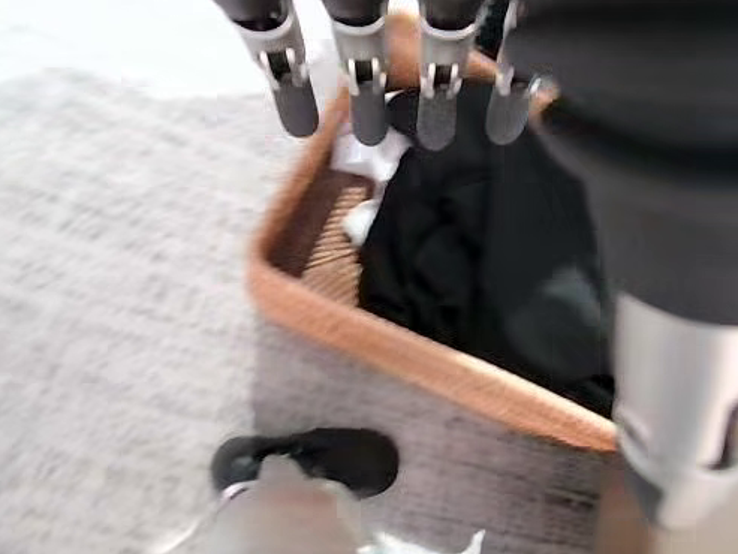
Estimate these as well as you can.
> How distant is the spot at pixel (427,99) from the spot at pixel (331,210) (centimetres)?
approx. 37.7 centimetres
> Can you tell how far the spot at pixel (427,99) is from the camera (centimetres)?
approx. 15.1 centimetres
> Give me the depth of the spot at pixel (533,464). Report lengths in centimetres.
approx. 57.0 centimetres
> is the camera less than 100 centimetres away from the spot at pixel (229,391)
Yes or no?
yes
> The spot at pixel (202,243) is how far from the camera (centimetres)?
approx. 59.5 centimetres
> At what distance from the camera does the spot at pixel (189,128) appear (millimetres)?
approx. 647 millimetres
